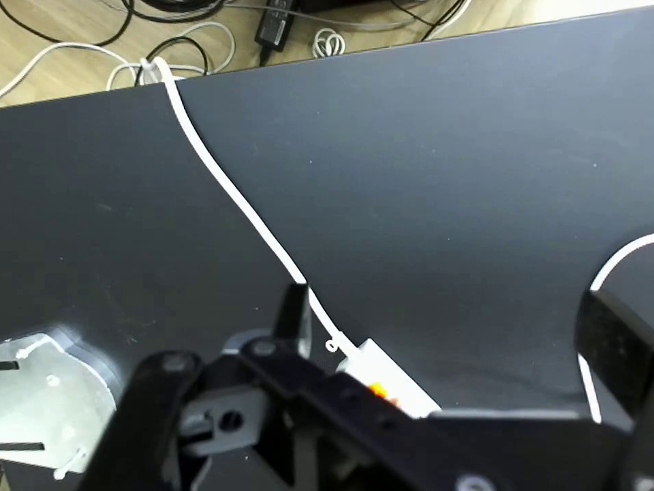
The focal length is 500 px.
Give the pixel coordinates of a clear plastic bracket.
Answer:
[30,402]

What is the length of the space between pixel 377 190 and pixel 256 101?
14.7 centimetres

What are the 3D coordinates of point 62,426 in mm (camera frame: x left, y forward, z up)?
(324, 630, -222)

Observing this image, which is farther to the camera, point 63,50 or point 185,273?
point 63,50

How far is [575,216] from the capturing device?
0.459 m

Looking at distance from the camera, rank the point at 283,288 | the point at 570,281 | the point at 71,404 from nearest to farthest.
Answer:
the point at 570,281, the point at 283,288, the point at 71,404

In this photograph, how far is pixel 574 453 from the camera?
8.5 cm

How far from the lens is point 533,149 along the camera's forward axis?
0.451 m

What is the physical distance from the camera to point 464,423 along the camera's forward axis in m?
0.094

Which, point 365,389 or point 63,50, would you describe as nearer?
point 365,389

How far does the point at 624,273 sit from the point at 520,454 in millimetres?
454

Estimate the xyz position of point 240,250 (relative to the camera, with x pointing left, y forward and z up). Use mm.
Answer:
(92, 539, -5)

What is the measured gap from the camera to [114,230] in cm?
56.3

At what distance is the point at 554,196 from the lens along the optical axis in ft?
1.503

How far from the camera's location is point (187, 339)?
58.2 cm

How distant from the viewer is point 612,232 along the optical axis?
45.6 cm

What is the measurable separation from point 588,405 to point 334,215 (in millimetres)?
329
